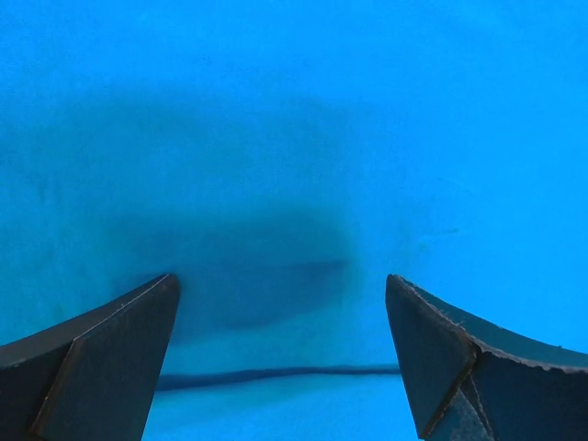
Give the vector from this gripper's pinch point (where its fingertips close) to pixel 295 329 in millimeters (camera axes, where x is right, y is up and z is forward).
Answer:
(6, -26, 22)

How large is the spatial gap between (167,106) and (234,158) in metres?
0.03

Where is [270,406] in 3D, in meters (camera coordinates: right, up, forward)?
(-0.015, -0.091, 0.176)

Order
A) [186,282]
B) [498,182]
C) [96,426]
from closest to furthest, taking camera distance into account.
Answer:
[96,426], [186,282], [498,182]

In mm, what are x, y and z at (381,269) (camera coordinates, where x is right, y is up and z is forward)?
(40, -23, 177)

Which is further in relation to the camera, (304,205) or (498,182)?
(498,182)

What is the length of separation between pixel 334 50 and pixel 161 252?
0.11m

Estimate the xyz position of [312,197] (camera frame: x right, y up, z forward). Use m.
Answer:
(0.006, 0.011, 0.159)

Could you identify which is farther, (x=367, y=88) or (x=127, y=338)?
(x=367, y=88)

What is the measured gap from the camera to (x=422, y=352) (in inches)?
4.21

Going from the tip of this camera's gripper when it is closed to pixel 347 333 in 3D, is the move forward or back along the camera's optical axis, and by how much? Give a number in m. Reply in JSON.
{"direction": "forward", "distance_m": 0.031}

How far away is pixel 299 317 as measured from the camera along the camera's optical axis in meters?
0.17

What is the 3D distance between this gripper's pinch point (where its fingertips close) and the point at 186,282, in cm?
4.0

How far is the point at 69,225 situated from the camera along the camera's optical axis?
0.13m

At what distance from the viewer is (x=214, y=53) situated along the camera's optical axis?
0.14 meters

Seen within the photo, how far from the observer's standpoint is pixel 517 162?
18.5 centimetres

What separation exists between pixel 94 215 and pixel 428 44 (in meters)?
0.16

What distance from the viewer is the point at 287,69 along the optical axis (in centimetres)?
14.3

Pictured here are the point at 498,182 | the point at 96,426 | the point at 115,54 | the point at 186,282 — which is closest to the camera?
the point at 96,426

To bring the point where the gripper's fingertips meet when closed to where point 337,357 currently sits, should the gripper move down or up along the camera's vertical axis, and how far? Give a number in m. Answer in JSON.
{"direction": "down", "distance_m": 0.044}

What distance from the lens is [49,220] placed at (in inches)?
5.19

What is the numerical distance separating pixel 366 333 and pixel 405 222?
2.36 inches

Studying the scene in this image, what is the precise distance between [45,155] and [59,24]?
0.147 ft

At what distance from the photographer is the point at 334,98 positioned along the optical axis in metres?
0.15

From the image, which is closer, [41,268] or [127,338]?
[127,338]

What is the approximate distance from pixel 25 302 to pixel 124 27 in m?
0.11

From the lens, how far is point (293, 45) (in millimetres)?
142
